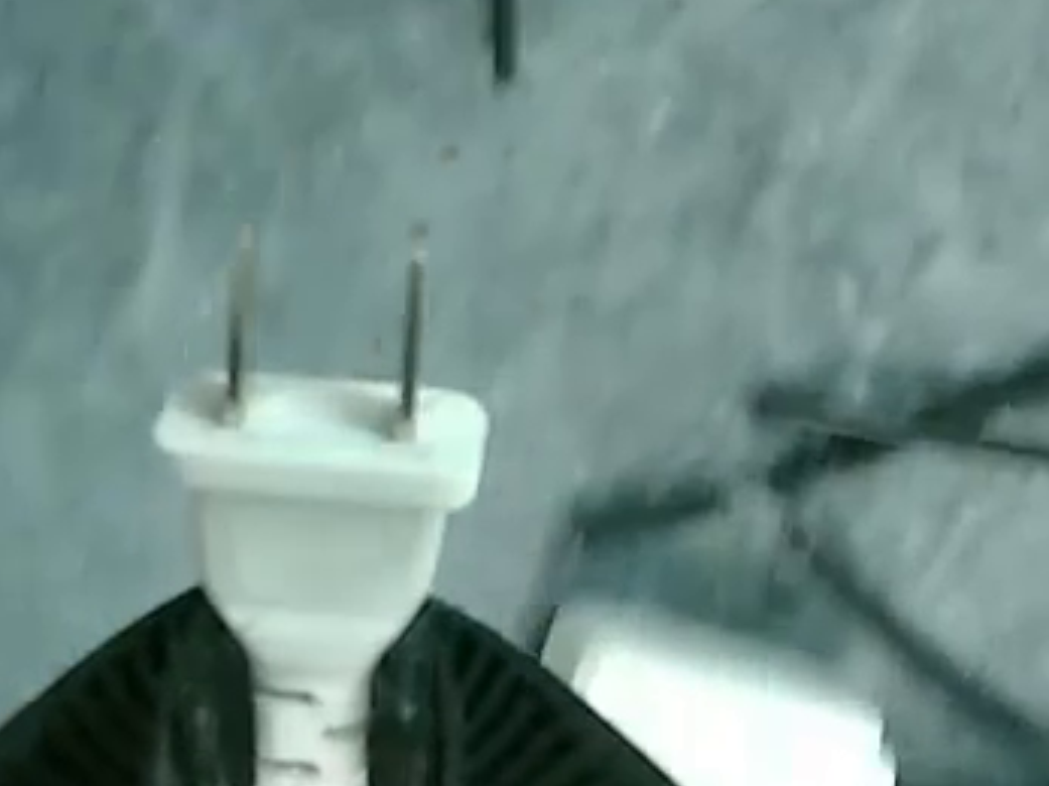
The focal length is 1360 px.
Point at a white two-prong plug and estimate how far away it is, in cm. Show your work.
Position in the image: (324, 482)
Edges: (189, 488), (434, 573)
Apparent size = √((434 - 189)² + (573 - 488)²) = 259 px
True size ≈ 2.2 cm
Distance from the camera = focal length · true size / apparent size = 1360 · 2.2 / 259 = 11.6 cm
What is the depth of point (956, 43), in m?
0.20
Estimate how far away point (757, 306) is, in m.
0.21
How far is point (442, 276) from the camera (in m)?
0.20
